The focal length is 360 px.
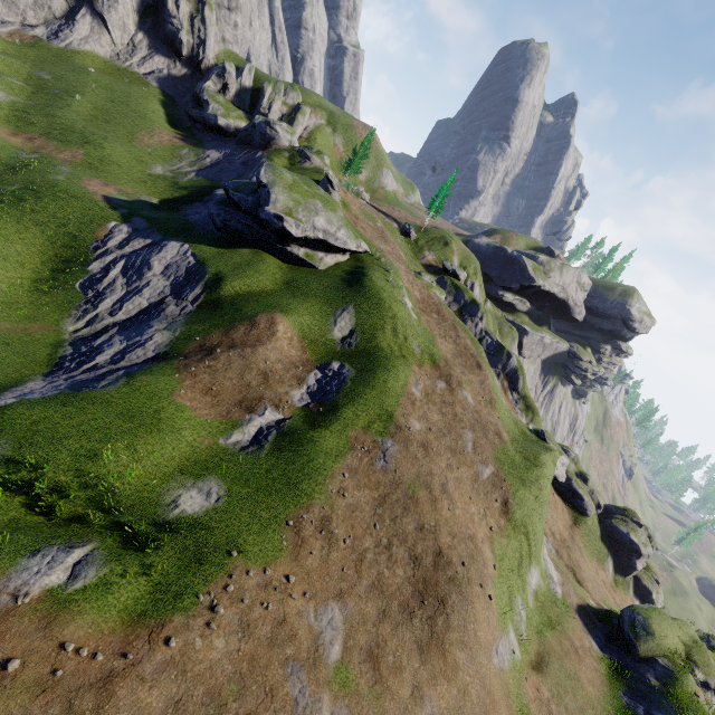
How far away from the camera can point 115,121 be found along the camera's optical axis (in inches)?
1886

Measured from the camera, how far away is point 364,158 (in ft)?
193

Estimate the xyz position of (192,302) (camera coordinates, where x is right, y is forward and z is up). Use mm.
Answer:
(-13590, 29484, 4561)

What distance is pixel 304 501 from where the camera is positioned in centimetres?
1786

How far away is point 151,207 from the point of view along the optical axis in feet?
130

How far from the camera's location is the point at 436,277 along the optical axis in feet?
175

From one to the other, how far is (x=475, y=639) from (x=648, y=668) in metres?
16.0

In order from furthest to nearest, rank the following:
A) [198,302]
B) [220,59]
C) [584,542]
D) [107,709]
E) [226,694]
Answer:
[220,59] > [584,542] > [198,302] > [226,694] > [107,709]

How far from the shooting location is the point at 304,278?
33.7m

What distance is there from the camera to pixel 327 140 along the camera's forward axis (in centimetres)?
6341

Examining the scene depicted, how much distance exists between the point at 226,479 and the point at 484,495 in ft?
54.2

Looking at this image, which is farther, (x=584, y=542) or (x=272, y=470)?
(x=584, y=542)

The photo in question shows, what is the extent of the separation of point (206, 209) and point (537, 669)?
49141 mm

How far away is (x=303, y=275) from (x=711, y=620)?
112 metres

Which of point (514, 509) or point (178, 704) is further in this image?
point (514, 509)

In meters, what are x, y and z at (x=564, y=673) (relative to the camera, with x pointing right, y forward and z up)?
(11.63, 20.06, -17.71)

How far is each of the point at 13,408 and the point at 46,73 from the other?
56.9m

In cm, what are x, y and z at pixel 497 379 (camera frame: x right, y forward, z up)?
(1783, 4547, -277)

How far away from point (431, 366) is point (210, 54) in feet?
214

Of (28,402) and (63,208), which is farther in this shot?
(63,208)

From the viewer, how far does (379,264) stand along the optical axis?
3938cm

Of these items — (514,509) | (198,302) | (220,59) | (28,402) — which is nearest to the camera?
(28,402)

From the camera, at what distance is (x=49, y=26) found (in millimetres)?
51312
